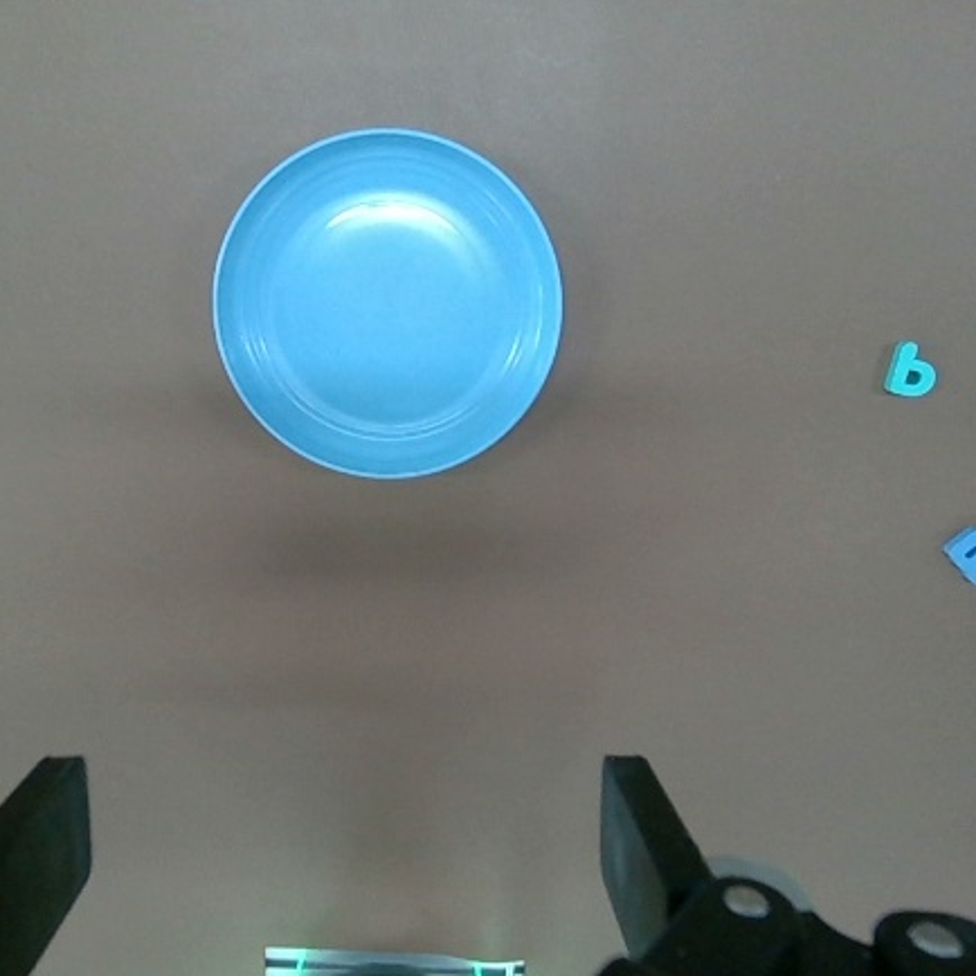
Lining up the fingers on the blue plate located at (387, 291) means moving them 0.001 metres to the right and 0.122 metres up.
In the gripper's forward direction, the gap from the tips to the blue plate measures 0.356 metres.
